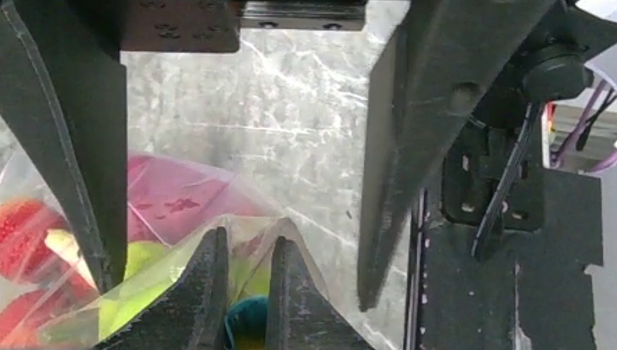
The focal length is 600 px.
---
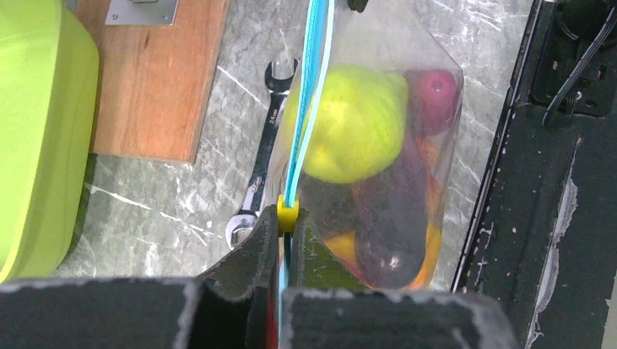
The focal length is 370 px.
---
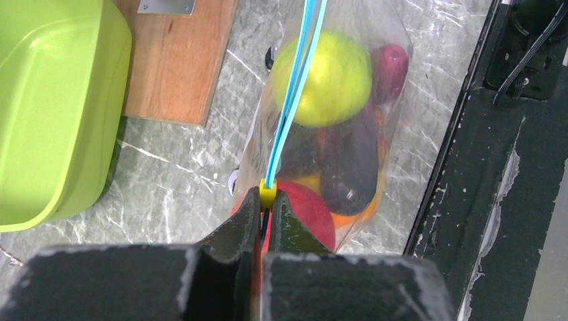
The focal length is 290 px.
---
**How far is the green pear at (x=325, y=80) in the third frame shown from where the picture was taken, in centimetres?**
18.1 cm

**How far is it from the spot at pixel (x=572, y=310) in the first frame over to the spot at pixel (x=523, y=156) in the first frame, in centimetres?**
10.7 cm

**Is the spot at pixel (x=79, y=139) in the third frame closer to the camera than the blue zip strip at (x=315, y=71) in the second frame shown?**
No

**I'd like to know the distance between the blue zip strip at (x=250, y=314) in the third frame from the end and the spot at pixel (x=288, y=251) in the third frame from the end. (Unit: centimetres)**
2.3 cm

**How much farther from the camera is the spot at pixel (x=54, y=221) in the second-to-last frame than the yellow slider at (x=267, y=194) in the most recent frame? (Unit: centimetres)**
24.1 cm

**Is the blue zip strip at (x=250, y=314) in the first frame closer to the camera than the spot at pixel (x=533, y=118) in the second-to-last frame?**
Yes

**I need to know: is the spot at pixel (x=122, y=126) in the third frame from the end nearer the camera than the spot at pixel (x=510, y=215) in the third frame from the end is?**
Yes

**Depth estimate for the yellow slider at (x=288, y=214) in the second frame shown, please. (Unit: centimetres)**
12.9 cm

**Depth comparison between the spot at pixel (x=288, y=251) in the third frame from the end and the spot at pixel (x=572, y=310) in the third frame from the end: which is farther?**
The spot at pixel (x=572, y=310) in the third frame from the end

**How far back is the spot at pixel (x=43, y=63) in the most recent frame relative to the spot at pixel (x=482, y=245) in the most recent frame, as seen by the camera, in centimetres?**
18.2 cm

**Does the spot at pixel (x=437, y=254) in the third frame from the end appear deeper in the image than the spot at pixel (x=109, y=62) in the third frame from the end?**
Yes

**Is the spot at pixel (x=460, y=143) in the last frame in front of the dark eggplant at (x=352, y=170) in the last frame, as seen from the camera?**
No

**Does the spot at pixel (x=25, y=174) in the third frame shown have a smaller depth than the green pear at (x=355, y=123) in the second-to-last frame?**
No

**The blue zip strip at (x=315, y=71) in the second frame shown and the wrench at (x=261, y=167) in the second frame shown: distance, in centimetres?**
28.9 cm

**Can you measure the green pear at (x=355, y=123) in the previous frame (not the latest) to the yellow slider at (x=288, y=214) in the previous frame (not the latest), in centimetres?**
7.2 cm

